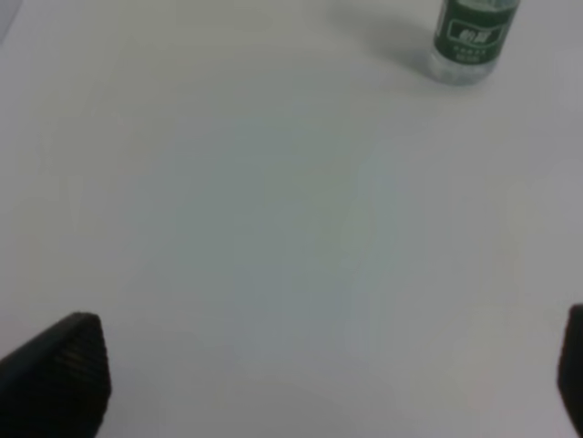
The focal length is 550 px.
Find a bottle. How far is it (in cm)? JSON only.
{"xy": [472, 26], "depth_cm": 41.0}
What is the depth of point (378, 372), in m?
0.33
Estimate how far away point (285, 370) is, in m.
0.33
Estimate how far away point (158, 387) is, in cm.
31.6
